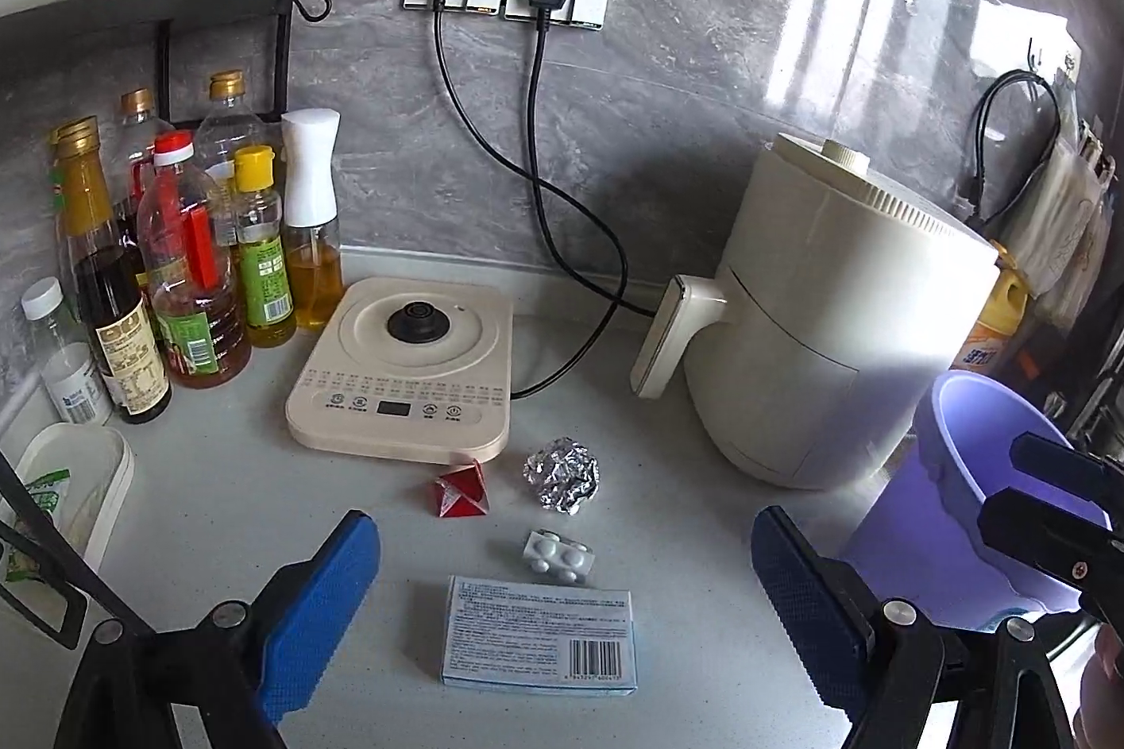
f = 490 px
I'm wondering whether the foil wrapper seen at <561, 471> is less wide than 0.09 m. yes
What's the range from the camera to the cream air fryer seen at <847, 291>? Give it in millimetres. 272 mm
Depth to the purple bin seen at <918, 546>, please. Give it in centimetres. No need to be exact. 22 cm
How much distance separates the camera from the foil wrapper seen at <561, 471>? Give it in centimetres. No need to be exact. 32 cm
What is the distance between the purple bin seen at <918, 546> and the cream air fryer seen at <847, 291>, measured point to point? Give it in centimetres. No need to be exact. 17 cm
